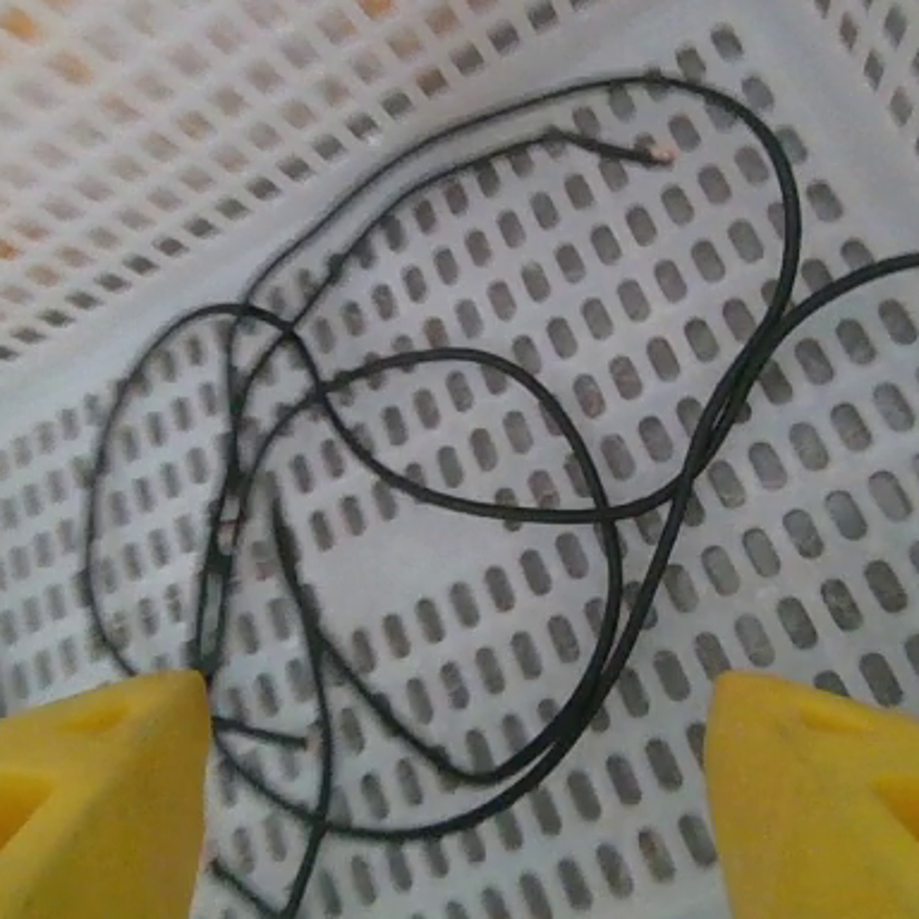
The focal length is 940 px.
Q: How far should the end effector advance along its axis to be level with the basket seen at (130, 68)? Roughly is fine.
A: 15cm.
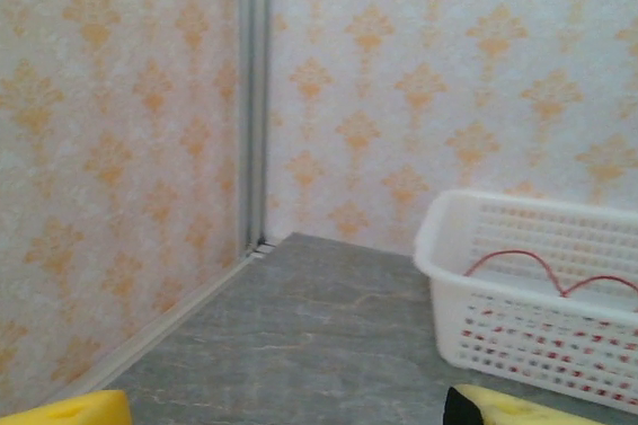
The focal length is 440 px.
Q: How far should the end effector advance along its axis to be level with the basket seen at (504, 321)? Roughly is fine.
A: 21cm.
